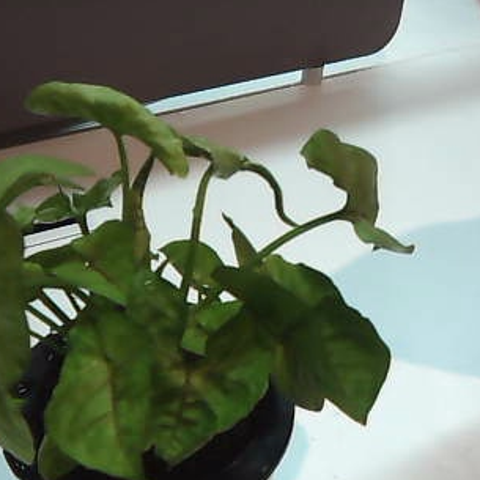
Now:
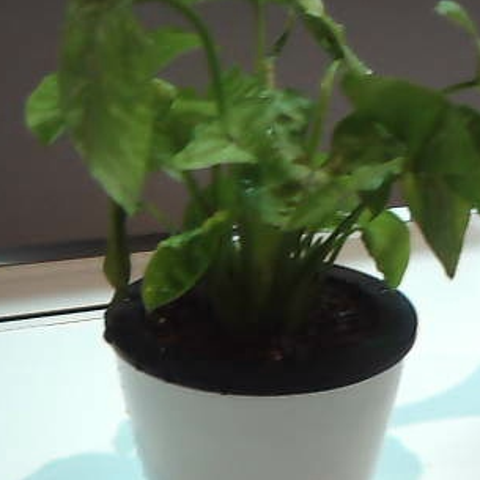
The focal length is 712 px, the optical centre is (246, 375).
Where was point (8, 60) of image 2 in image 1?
out of view
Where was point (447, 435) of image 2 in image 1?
hidden
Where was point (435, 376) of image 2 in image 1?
hidden
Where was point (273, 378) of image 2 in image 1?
out of view
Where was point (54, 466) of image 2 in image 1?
out of view
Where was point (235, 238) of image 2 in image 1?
hidden
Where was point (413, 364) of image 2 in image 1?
hidden
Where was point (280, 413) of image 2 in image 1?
out of view
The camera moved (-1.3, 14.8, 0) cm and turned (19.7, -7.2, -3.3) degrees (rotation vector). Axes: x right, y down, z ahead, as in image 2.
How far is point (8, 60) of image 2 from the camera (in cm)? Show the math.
Match in image 1: out of view, so can't triangulate
Estimated depth ≈ 60.9 cm
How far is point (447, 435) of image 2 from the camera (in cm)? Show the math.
Match in image 1: hidden, so can't triangulate
Estimated depth ≈ 45.2 cm
